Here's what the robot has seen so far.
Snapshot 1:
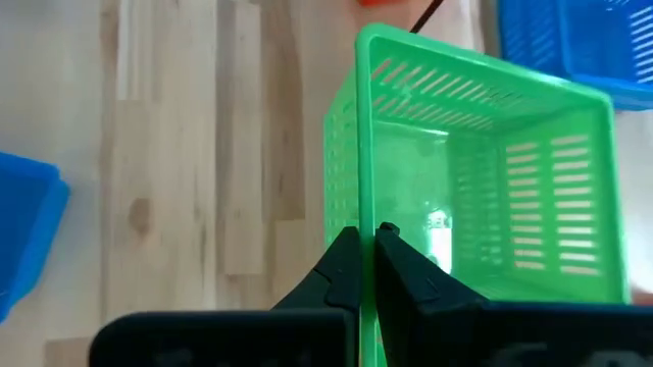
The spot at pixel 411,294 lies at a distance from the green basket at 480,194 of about 180 millimeters.
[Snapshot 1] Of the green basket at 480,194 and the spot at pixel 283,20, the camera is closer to the green basket at 480,194.
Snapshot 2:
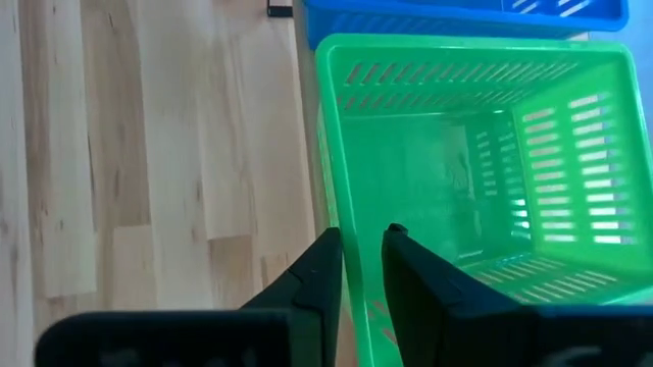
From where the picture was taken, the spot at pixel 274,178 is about 314 millimeters away.
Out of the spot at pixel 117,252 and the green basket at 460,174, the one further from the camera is the spot at pixel 117,252.
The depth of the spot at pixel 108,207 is 278 millimeters.
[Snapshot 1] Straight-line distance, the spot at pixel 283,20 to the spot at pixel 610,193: 330 millimeters.
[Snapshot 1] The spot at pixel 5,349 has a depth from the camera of 264 millimeters.
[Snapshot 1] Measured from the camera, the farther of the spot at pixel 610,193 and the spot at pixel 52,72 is the spot at pixel 52,72.
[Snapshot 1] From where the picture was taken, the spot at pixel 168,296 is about 300 millimeters away.
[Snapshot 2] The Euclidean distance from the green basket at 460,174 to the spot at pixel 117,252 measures 276 millimeters.
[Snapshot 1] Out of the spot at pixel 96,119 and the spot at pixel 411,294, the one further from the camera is the spot at pixel 96,119.
